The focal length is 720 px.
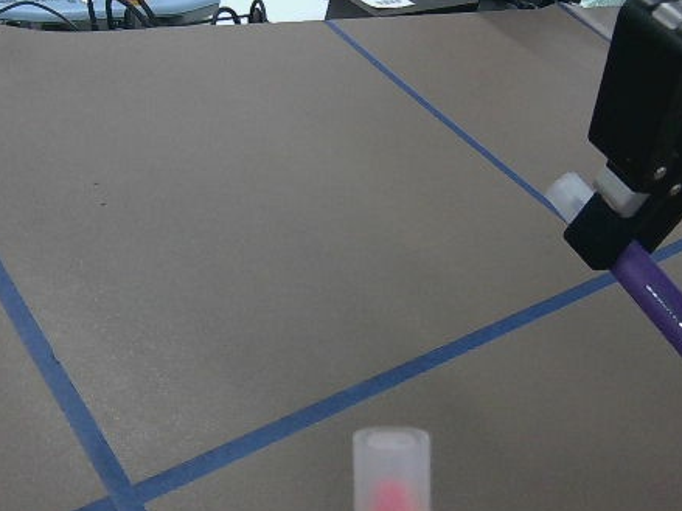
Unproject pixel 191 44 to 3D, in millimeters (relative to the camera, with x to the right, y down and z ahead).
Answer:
(-116, -165, 563)

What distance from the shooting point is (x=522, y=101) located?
2.078 feet

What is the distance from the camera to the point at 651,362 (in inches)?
18.09

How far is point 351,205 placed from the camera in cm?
48.7

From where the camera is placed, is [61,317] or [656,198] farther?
[61,317]

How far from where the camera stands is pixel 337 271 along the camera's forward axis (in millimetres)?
443

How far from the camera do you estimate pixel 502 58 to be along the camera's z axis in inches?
26.67

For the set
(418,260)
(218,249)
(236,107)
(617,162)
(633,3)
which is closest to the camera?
(633,3)

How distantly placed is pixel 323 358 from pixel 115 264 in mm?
127

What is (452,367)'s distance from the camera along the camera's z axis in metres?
0.42

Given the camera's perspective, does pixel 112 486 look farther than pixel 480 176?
No

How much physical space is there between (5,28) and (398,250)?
0.32 m

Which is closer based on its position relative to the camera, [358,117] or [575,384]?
[575,384]

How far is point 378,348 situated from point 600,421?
0.14 meters

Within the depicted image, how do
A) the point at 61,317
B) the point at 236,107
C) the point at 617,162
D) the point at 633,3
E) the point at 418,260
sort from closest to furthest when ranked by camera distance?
the point at 633,3 → the point at 617,162 → the point at 61,317 → the point at 418,260 → the point at 236,107

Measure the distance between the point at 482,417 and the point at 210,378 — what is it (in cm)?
15.0

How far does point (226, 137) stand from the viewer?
50.0 centimetres

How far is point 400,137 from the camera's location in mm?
552

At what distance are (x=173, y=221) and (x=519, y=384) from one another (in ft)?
0.75

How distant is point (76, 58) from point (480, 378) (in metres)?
0.36

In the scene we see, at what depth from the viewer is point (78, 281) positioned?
39.0 centimetres

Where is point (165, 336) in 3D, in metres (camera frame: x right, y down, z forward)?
(-0.093, 0.043, 0.380)

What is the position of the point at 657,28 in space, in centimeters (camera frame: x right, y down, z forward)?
(10.2, -7.3, 23.3)
